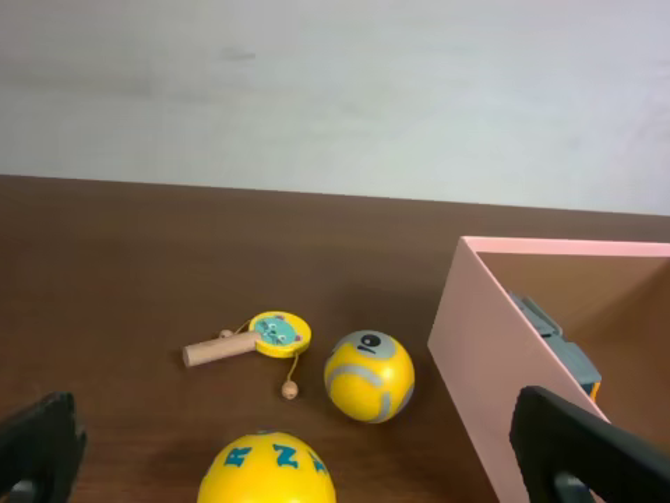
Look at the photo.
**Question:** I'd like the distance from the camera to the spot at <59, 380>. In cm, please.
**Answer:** ~29.5 cm.

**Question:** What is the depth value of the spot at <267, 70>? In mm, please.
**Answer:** ~538 mm.

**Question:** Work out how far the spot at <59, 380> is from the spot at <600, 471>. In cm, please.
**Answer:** ~32.4 cm.

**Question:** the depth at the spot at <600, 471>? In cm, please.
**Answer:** ~7.2 cm.

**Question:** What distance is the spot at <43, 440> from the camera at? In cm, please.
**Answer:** ~7.8 cm.

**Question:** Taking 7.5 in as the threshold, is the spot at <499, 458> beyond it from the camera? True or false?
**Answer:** True.

